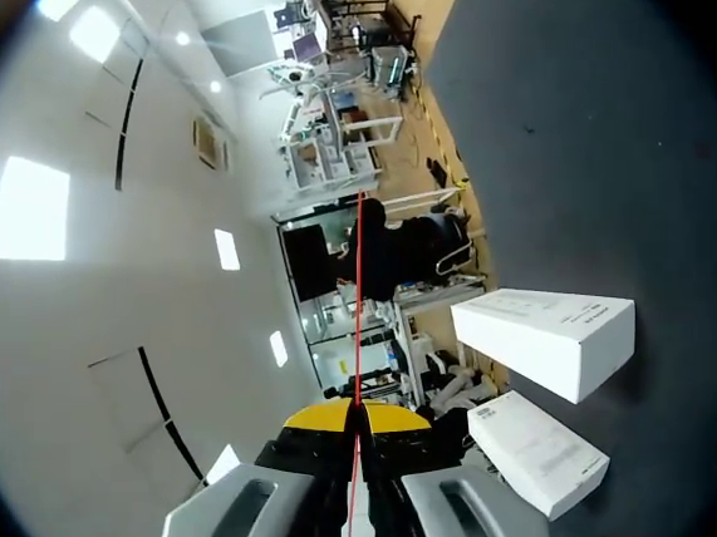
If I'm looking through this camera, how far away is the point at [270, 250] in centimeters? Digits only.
579
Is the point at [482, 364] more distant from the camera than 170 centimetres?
yes
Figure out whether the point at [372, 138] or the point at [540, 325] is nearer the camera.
point at [540, 325]
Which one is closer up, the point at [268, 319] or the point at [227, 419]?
point at [227, 419]
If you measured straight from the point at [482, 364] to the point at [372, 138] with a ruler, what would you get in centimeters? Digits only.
369
